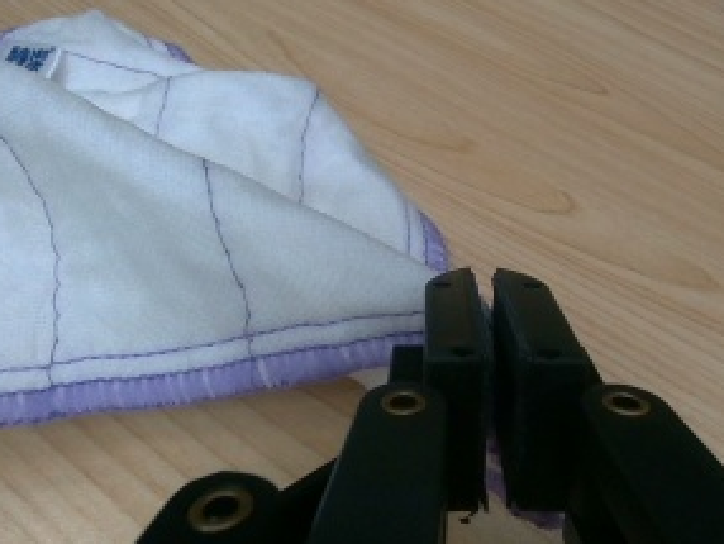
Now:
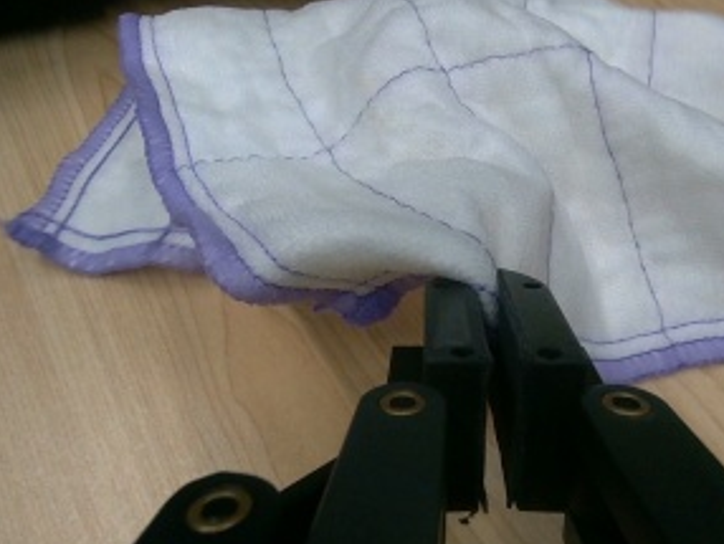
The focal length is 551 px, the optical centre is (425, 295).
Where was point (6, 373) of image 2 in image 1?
out of view
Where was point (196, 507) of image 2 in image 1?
on the gripper
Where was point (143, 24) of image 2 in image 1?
out of view
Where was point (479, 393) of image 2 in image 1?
on the gripper
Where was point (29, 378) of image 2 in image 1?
out of view
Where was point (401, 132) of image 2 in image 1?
out of view
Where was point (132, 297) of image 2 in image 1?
out of view
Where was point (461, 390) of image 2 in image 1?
on the gripper
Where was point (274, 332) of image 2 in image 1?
out of view
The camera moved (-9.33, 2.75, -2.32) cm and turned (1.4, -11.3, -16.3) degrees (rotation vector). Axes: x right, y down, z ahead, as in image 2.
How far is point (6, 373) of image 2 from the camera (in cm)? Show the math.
Same point in image 1: out of view, so can't triangulate
Estimated depth ≈ 13.8 cm
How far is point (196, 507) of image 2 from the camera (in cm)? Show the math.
Same point in image 1: it moves with the camera, so can't triangulate
Estimated depth ≈ 5.8 cm
